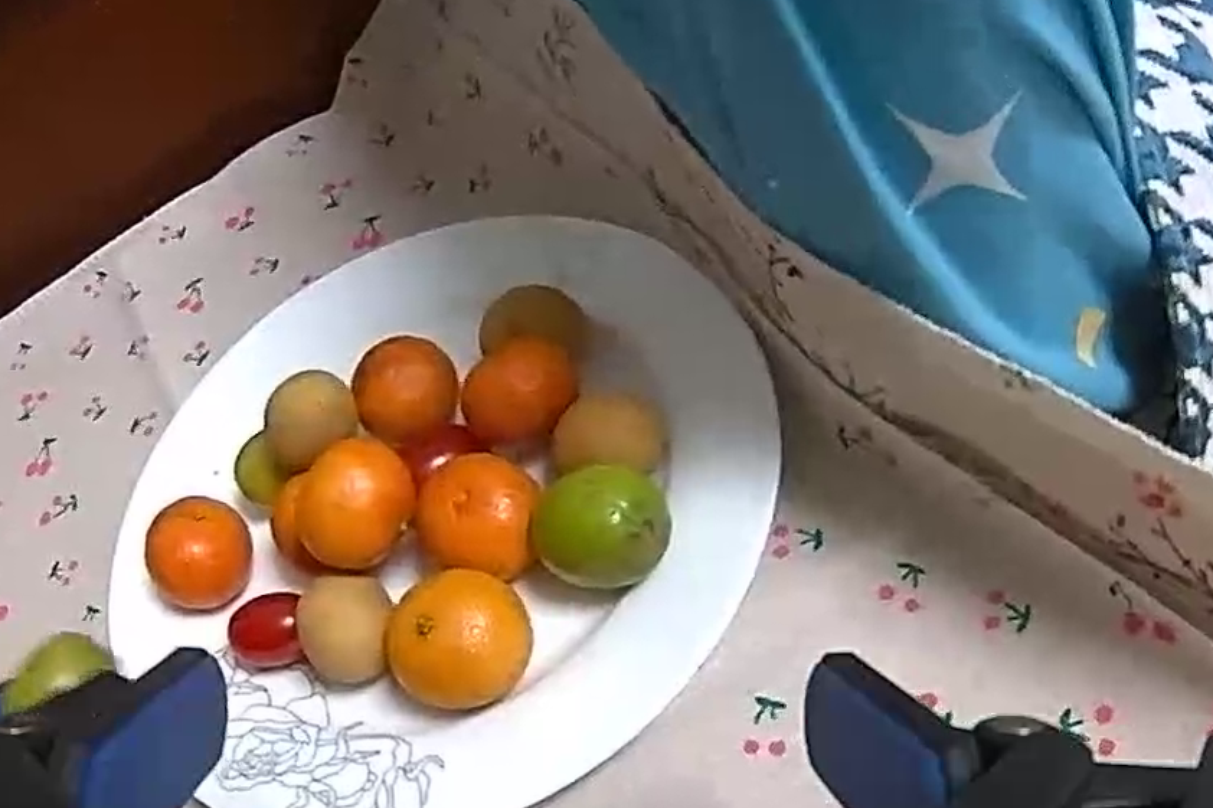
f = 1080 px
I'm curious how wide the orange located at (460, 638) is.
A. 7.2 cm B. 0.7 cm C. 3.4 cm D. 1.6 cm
C. 3.4 cm

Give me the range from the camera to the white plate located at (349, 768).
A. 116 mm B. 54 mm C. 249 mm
C. 249 mm

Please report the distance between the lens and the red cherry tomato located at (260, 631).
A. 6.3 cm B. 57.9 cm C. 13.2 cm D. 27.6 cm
D. 27.6 cm

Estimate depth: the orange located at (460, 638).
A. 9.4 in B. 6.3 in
A. 9.4 in

